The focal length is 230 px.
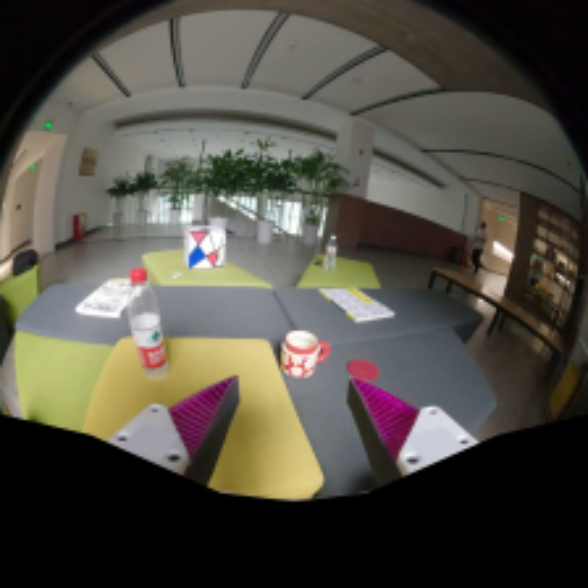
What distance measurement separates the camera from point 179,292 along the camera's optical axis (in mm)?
889

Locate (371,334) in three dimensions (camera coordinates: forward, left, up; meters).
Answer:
(0.788, -0.277, -0.149)

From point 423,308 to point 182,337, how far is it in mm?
1162

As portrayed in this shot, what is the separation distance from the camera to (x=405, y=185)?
8.341 meters

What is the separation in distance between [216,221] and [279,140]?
4422 millimetres

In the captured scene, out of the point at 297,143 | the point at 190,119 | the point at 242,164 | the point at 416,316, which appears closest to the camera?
the point at 416,316

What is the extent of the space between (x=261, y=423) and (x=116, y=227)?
23.820 ft

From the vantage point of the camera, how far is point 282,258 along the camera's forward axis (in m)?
3.381

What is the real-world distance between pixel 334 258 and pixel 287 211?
500.2 centimetres

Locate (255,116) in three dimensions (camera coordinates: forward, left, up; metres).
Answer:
(4.419, 0.966, 4.426)

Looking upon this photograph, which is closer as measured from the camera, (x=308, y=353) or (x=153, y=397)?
(x=153, y=397)

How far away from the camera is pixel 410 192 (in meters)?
8.308

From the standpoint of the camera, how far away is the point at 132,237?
151.33 inches

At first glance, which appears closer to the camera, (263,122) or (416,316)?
(416,316)

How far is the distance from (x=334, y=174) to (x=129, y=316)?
442.1 centimetres

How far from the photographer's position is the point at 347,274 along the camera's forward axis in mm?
1501

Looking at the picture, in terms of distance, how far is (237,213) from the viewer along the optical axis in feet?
18.144

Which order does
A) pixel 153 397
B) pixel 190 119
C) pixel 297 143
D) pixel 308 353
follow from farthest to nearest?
pixel 297 143
pixel 190 119
pixel 308 353
pixel 153 397

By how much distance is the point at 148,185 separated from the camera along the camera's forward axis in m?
4.608

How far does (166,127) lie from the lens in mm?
4225

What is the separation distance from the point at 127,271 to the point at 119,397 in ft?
8.437

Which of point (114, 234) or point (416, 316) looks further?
point (114, 234)

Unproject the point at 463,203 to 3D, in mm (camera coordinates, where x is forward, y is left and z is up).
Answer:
(6517, -6537, 3475)
